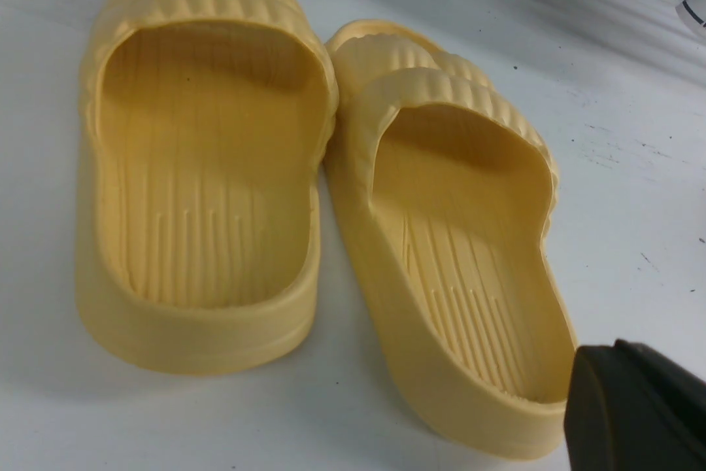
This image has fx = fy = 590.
Prompt: What's the actual width across the yellow slide? Answer in mm.
Response: 94 mm.

Prompt: Guess how far the yellow slide is from the lens. Answer in mm.
Response: 258 mm.

